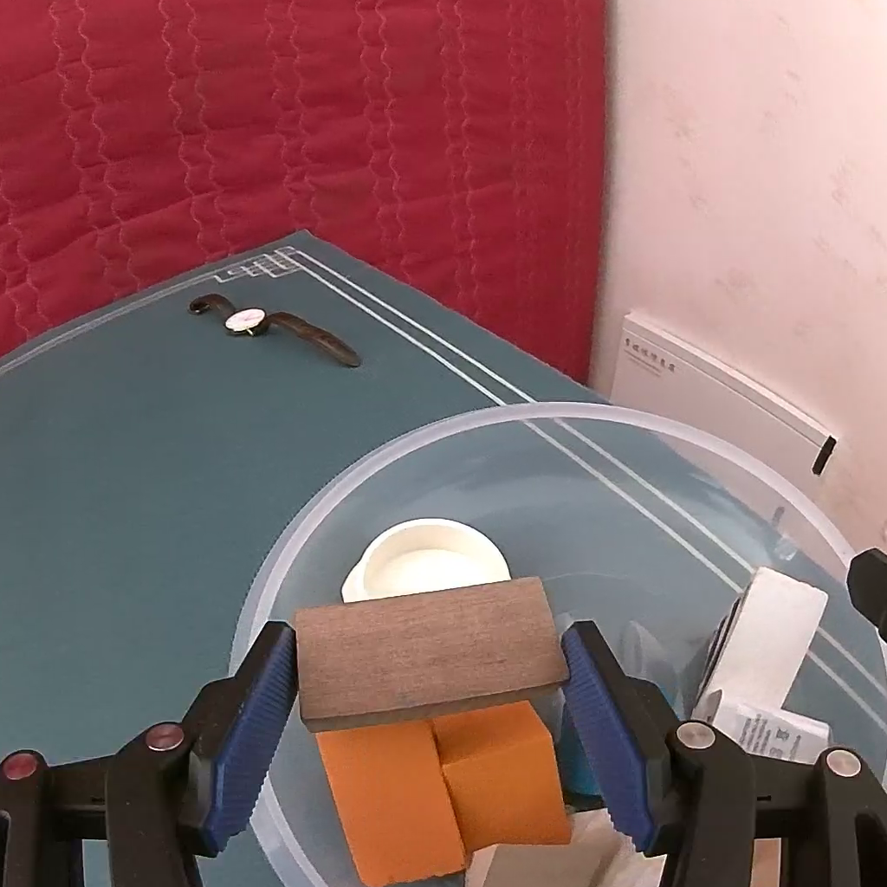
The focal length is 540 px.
Prompt: With equal real widths, which would appear narrower in the image: the dark wooden block seen at (428, 659) or the wristwatch?
[A] the wristwatch
[B] the dark wooden block
Response: A

Prompt: If you stood in front of the camera looking at it, would the wristwatch be on your left?
[A] no
[B] yes
Response: A

Prompt: Asked to hand over the right-hand one of the two as seen in the picture, which would you give, the white plug adapter or the wristwatch?
[A] the white plug adapter
[B] the wristwatch
Response: A

Prompt: If the image were rotated 90 degrees clockwise, would the dark wooden block seen at (428, 659) be above or below the white plug adapter?
[A] above
[B] below
Response: A

Prompt: Would it be incorrect to say the white plug adapter sits farther from the lens than the wristwatch?
[A] no
[B] yes
Response: B

